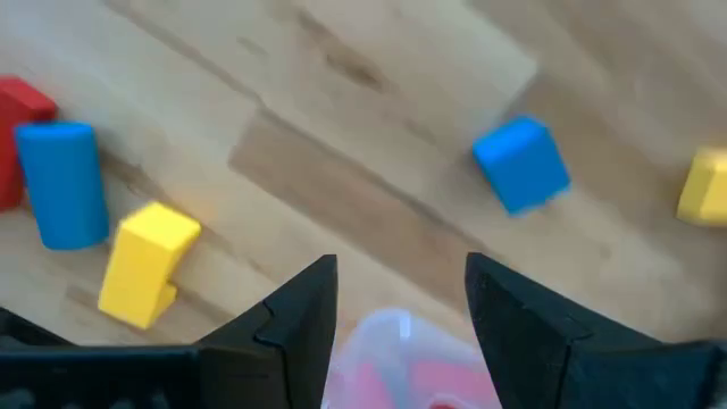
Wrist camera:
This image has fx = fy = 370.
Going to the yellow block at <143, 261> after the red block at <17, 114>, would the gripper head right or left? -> right
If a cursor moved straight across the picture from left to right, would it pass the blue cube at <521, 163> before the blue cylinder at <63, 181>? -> no
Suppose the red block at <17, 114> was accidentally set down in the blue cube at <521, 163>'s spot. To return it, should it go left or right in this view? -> left
